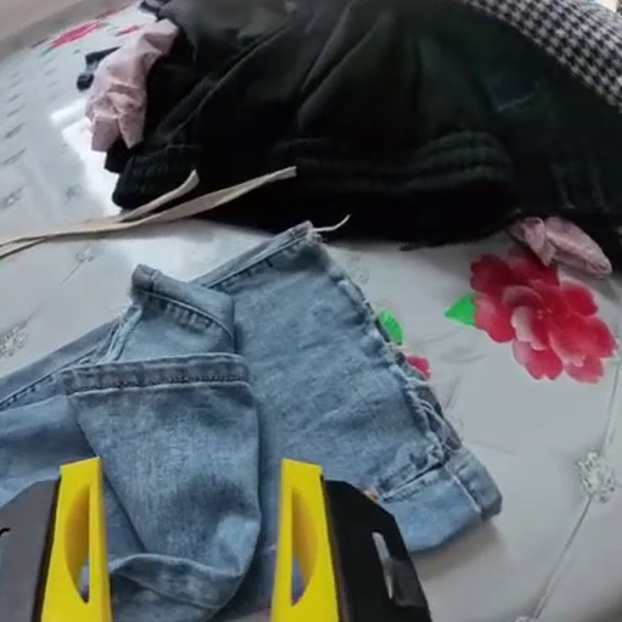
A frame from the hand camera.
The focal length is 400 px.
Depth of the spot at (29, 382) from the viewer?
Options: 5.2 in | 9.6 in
9.6 in
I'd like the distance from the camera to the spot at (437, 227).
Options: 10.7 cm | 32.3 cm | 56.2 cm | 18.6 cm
32.3 cm
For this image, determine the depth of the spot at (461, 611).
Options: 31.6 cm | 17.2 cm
17.2 cm
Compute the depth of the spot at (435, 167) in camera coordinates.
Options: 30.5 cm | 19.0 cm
30.5 cm
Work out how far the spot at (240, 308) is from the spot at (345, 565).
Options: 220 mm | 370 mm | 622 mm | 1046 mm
220 mm
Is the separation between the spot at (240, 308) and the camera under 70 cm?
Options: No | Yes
Yes
